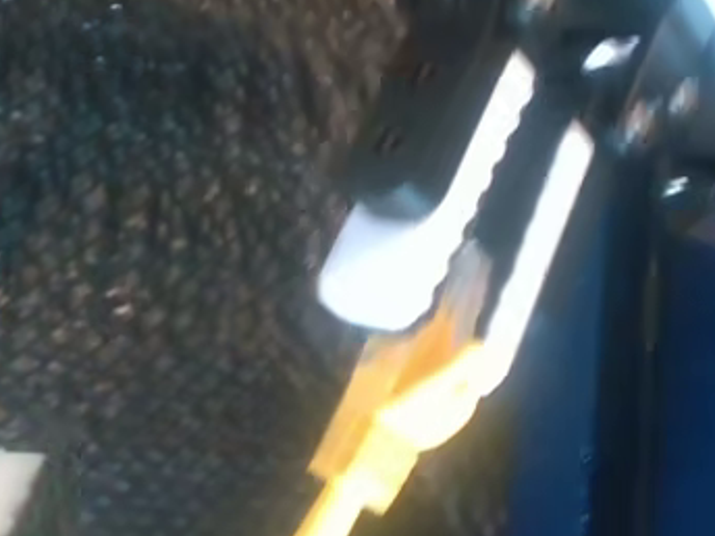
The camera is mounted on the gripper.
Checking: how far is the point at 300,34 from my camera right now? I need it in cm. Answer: approximately 58.8 centimetres
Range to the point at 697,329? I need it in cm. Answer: approximately 69.7 centimetres
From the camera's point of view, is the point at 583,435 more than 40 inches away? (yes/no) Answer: no
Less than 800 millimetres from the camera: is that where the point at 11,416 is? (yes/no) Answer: yes
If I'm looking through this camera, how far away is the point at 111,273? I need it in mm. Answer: approximately 535 millimetres
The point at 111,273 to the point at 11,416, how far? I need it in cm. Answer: approximately 6.9 centimetres
